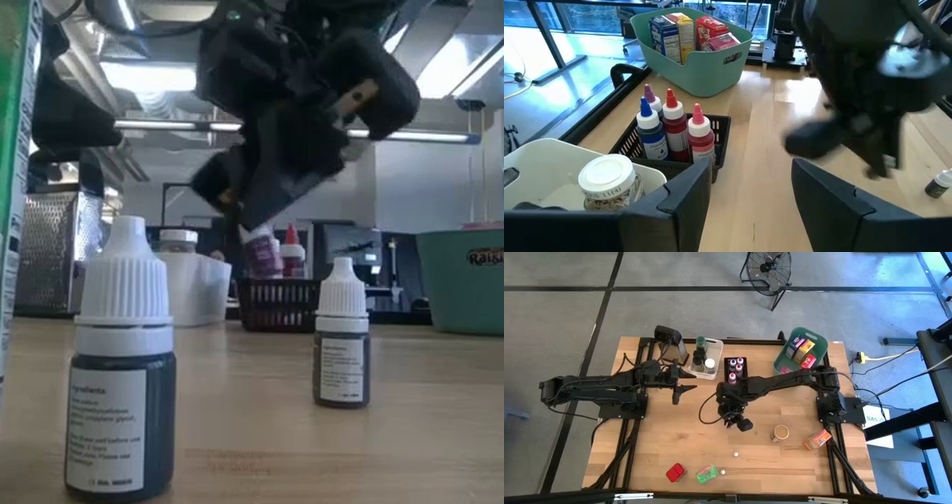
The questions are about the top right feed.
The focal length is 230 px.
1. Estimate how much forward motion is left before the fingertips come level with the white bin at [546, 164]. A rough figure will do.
~16 cm
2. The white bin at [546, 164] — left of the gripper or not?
Yes
